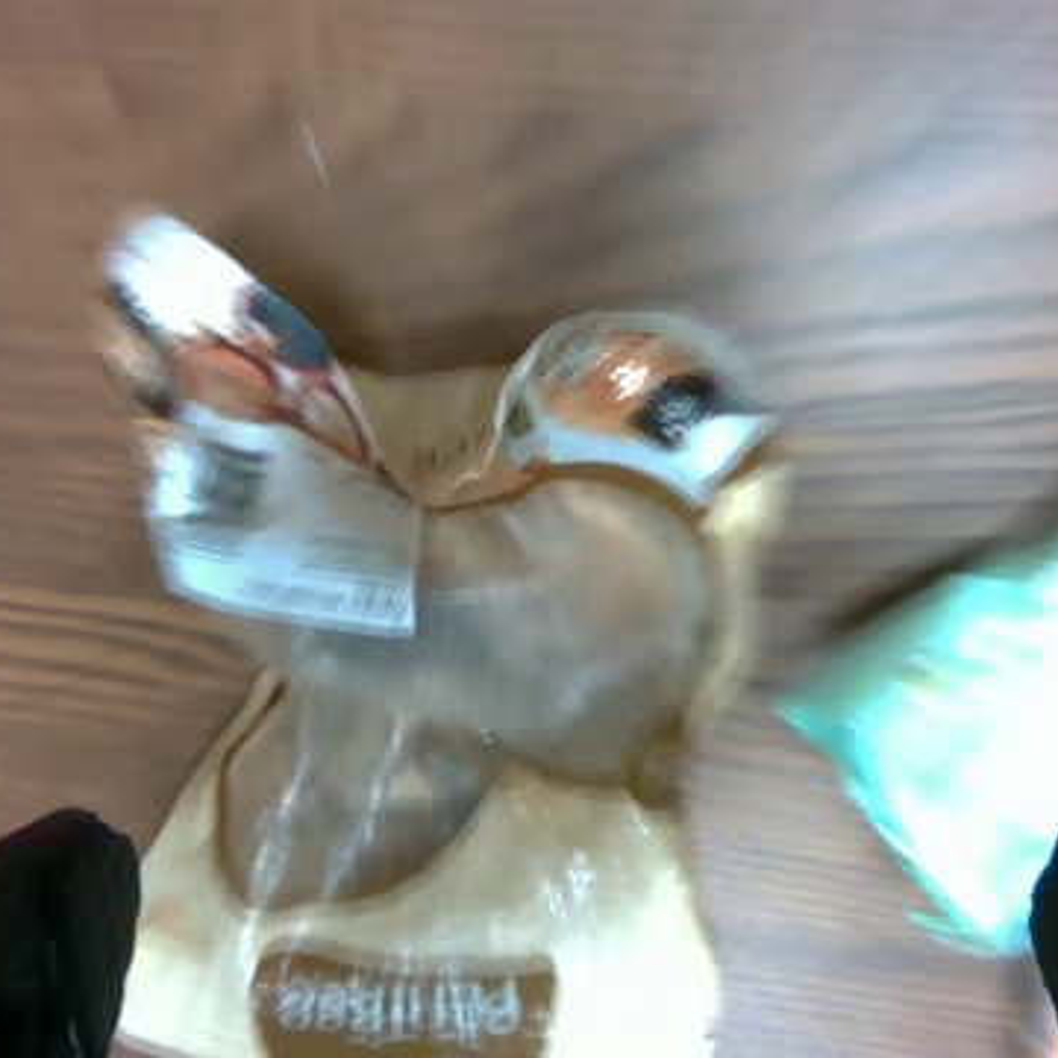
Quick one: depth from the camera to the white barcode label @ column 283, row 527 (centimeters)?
17.5 centimeters
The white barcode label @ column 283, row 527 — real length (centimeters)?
5.0 centimeters
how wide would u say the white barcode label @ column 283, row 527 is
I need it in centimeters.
3.4 centimeters
